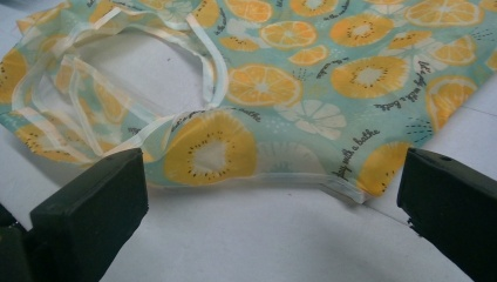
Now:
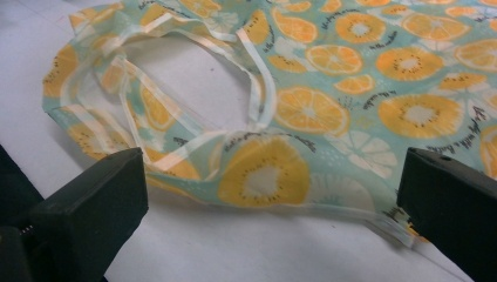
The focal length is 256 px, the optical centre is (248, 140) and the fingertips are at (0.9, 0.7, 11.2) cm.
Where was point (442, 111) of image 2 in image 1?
[390, 69]
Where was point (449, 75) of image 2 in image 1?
[398, 35]
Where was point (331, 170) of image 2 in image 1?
[276, 138]
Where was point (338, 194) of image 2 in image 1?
[286, 160]
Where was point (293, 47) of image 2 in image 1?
[246, 27]
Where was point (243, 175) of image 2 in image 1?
[188, 153]
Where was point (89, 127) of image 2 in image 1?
[39, 127]
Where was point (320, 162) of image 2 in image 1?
[265, 131]
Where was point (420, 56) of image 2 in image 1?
[372, 22]
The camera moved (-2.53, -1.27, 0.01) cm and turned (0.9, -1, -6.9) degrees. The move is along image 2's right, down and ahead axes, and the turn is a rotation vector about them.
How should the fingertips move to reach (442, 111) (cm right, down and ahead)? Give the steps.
Match in image 1: (390, 69)
Lens distortion: small
Corrected for the turn = (390, 69) rotated by (-0.9, 1, 6.9) degrees = (403, 91)
Shift in x = 403 - 442 = -39 px
Pixels from centre = 403 - 248 = 155 px
Depth = (focal length * move right - pixels from centre * move ahead) / shift = (256 * (-2.53) - 155 * 0.01) / (-39) = (-647.68 - 1.55) / (-39) = -649.23 / (-39) = 16.6 cm
Right of the camera ~ 12.8 cm
Down from the camera ~ -1.9 cm
From the fingertips = (right, down, depth) - fingertips = (12.8, -1.9, 16.6) - (0.9, 0.7, 11.2) = (11.9, -2.6, 5.4) cm
Between the fingers? no
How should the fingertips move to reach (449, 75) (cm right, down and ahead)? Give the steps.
Match in image 1: (398, 35)
Lens distortion: small
Corrected for the turn = (398, 35) rotated by (-0.9, 1, 6.9) degrees = (415, 58)
Shift in x = 415 - 449 = -34 px
Pixels from centre = 415 - 248 = 167 px
Depth = (focal length * move right - pixels from centre * move ahead) / shift = (256 * (-2.53) - 167 * 0.01) / (-34) = (-647.68 - 1.67) / (-34) = -649.35 / (-34) = 19.1 cm
Right of the camera ~ 15.2 cm
Down from the camera ~ -4.9 cm
From the fingertips = (right, down, depth) - fingertips = (15.2, -4.9, 19.1) - (0.9, 0.7, 11.2) = (14.3, -5.6, 7.9) cm
Between the fingers? no
